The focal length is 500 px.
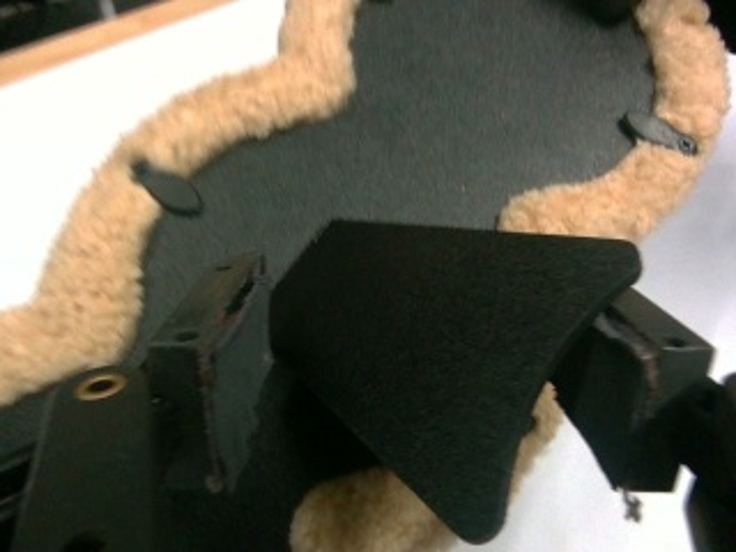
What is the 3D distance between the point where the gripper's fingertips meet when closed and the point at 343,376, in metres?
0.020

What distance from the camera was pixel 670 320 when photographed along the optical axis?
0.265ft

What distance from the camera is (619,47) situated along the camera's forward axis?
18.9cm

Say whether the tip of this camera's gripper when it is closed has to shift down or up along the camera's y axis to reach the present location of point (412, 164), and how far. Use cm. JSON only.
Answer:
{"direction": "up", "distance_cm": 4.6}

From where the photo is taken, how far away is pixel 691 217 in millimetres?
258

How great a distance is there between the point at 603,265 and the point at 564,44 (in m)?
0.143

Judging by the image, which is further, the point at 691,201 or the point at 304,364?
the point at 691,201

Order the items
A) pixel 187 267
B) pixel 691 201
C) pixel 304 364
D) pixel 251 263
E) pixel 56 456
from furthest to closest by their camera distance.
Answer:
1. pixel 691 201
2. pixel 187 267
3. pixel 304 364
4. pixel 251 263
5. pixel 56 456

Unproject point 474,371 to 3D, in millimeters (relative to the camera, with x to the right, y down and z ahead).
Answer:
(21, 19, 97)

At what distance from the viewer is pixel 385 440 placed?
102 millimetres

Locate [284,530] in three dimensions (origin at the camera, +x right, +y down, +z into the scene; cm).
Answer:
(-2.2, 6.7, 13.1)

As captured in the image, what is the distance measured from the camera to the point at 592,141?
17.7 centimetres

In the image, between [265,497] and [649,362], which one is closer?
[649,362]

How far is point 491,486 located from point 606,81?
160 mm

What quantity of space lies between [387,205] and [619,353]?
99 mm

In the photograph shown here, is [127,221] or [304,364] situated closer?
[304,364]

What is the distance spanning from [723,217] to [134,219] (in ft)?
0.911

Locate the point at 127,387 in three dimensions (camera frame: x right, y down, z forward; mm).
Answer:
(-33, 15, 67)

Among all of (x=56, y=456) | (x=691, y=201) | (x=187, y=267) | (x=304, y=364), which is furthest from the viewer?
(x=691, y=201)

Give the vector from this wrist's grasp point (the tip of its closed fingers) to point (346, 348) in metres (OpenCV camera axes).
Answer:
(-0.013, 0.010, 0.006)

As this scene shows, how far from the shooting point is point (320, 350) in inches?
4.87

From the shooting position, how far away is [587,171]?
0.173 meters

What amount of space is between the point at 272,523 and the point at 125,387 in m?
0.081

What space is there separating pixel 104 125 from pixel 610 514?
0.311 meters

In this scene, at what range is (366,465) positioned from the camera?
0.446 feet

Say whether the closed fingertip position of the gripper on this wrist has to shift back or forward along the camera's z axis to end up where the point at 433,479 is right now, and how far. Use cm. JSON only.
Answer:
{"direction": "back", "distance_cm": 2.1}

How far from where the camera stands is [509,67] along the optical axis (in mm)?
183
